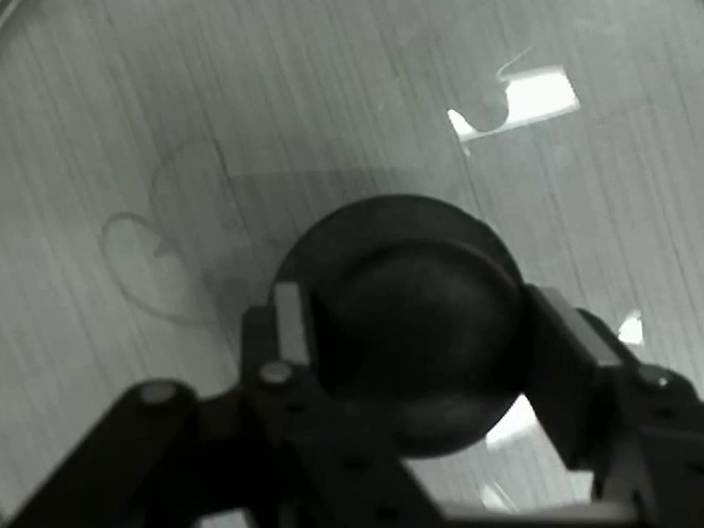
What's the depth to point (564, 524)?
I'd say 10.0cm.
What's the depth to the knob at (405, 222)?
I'd say 16.7cm.
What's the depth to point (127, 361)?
I'd say 20.6cm.
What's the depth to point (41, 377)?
I'd say 20.5cm.
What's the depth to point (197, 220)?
I'd say 20.3cm.
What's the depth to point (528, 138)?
I'd say 20.7cm.
